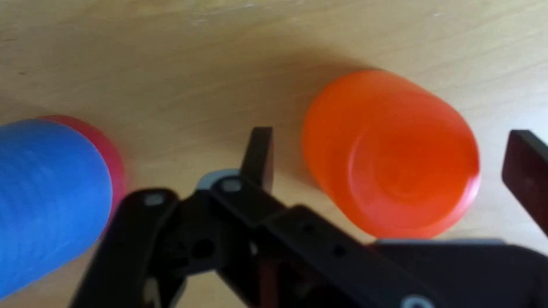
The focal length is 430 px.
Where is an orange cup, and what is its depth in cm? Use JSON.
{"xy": [391, 160], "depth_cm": 15.3}
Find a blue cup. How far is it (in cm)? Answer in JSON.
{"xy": [16, 205], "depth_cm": 16.0}
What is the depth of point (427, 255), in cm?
9.2
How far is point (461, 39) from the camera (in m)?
0.237
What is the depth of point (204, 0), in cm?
23.3
